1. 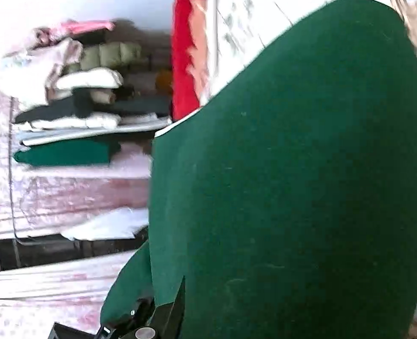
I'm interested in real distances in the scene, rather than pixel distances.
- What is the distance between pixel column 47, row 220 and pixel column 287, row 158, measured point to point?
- Somewhere around 6.8 feet.
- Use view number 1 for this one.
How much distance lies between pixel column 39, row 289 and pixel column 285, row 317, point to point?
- 7.8 feet
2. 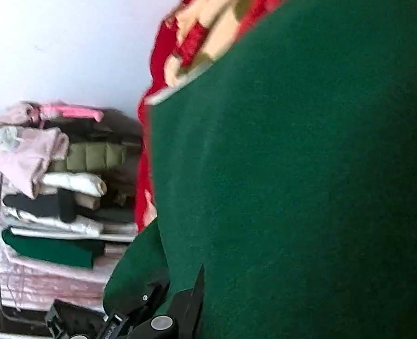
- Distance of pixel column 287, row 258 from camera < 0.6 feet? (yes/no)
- yes
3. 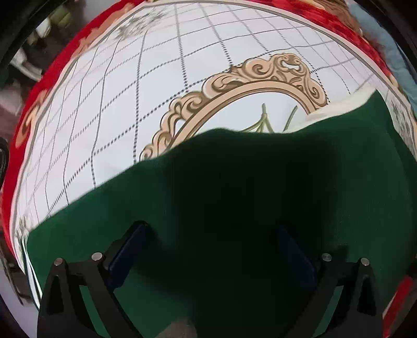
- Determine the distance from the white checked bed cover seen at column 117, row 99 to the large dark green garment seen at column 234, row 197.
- I'd say 0.5 feet.
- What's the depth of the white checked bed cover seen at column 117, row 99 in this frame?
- Depth: 0.4 feet.
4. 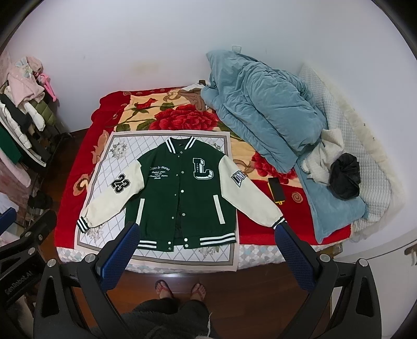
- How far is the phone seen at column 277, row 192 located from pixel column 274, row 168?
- Straight line: 0.6 feet.
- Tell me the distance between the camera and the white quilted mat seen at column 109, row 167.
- That's 3.1 feet.
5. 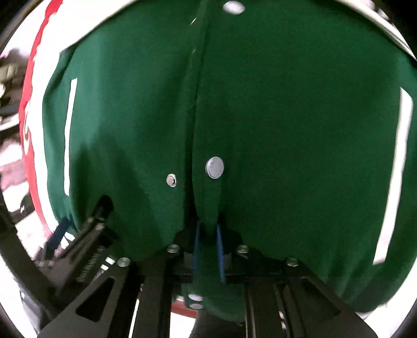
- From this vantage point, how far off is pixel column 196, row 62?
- 0.3 feet.
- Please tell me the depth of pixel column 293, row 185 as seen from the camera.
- Its depth is about 0.3 feet.
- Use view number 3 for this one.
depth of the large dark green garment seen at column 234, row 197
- About 0.3 feet from the camera.
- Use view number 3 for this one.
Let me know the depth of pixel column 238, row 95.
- 0.4 feet, roughly.
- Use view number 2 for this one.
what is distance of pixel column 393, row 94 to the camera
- Somewhere near 0.2 feet.
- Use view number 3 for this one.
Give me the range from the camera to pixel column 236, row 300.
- Around 0.3 feet.
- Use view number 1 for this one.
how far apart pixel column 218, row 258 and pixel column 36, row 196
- Best guess: 6.6 feet.
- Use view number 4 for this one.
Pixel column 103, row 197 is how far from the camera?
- Pixel column 103, row 197 sits about 2.7 feet away.
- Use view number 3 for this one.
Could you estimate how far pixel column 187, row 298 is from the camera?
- The depth is 0.3 feet.
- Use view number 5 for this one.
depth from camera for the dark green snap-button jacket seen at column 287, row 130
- Close to 0.3 feet.
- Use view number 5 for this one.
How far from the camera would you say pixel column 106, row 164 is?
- Maybe 0.5 feet.
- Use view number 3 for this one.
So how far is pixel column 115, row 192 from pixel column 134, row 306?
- 0.3 feet
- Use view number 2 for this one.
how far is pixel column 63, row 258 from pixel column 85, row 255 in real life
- Approximately 0.6 feet.
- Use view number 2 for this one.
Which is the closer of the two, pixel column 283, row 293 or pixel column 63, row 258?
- Pixel column 283, row 293, by the look of it.
